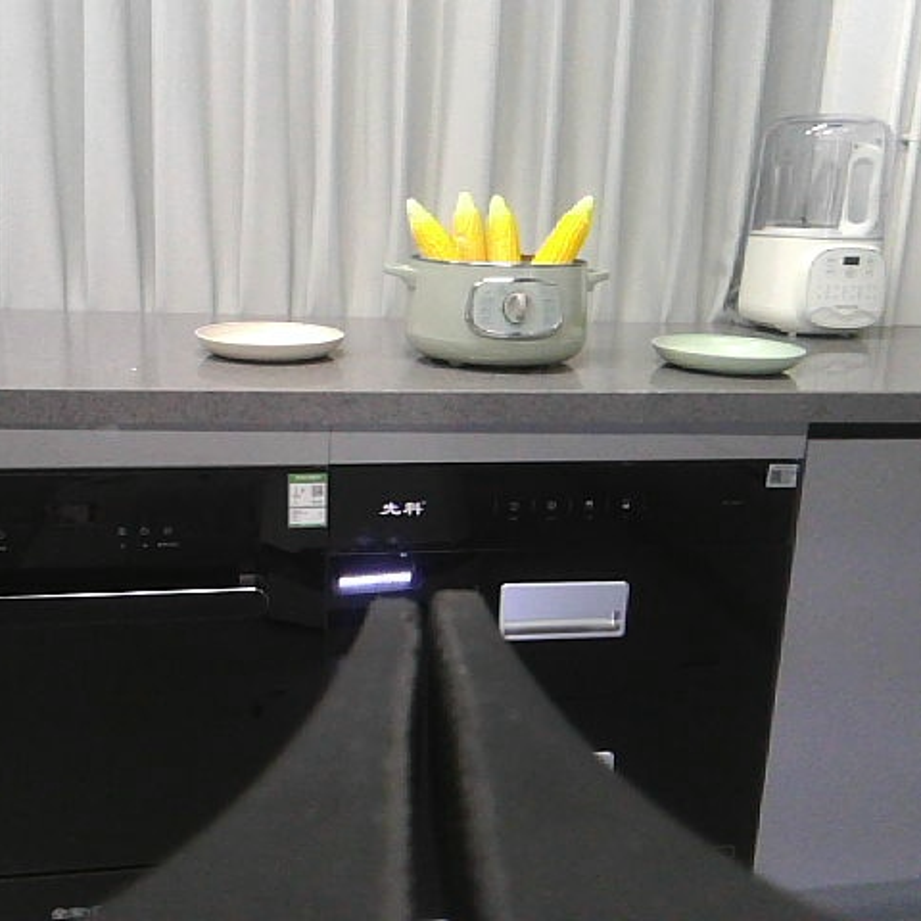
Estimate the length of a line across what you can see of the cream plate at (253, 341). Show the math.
Actual size ≈ 17.1 cm
Edges: (202, 341), (338, 341)
Apparent size = 338 − 202 = 136 px
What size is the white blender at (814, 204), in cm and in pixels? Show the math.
Actual size ≈ 37.8 cm
Edges: (810, 333), (817, 116)
Apparent size = √((817 − 810)² + (333 − 116)²) = 217 px
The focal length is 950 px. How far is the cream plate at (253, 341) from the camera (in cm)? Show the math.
Distance = focal length × actual size ÷ apparent size = 950 × 17.1 ÷ 136 = 119.4 cm
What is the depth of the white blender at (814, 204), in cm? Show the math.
Distance = focal length × actual size ÷ apparent size = 950 × 37.8 ÷ 217 = 165.5 cm
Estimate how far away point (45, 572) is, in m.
1.068
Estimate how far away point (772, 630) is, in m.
1.239
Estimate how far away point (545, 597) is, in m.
1.178
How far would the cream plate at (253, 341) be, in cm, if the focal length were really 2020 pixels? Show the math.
Distance = focal length × actual size ÷ apparent size = 2020 × 17.1 ÷ 136 = 254.0 cm
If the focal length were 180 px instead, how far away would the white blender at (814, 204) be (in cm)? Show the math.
Distance = focal length × actual size ÷ apparent size = 180 × 37.8 ÷ 217 = 31.4 cm
